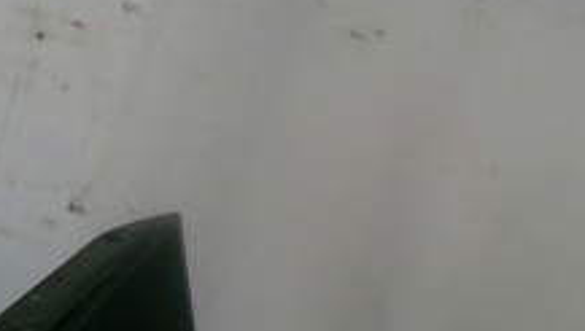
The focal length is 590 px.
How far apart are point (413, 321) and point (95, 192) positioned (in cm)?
15.0

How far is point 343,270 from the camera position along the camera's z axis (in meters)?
0.251

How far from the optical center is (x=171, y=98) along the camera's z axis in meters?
0.265

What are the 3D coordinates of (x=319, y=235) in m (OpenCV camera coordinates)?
(0.012, 0.030, 0.253)

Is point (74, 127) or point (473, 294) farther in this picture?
point (74, 127)

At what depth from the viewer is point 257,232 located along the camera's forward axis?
258 millimetres

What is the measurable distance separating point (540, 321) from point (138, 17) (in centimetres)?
21.8

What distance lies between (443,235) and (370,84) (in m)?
0.072

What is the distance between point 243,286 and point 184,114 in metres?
0.079

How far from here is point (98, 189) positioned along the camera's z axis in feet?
0.884

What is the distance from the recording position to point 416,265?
24.6cm

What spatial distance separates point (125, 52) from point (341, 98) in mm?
95

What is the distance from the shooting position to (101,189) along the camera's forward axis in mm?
269

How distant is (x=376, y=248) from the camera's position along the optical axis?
24.9 cm

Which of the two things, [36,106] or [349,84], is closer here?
[349,84]

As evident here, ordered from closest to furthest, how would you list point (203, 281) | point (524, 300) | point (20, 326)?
point (20, 326), point (524, 300), point (203, 281)

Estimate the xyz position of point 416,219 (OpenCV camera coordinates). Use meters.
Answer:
(0.054, 0.023, 0.247)

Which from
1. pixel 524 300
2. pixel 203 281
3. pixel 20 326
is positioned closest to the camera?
pixel 20 326

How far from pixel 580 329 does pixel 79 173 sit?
229mm

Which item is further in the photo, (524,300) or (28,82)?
(28,82)

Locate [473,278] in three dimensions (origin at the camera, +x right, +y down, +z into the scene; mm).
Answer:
(78, 49, 242)

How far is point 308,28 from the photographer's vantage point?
25.6cm

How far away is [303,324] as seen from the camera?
25.3 cm
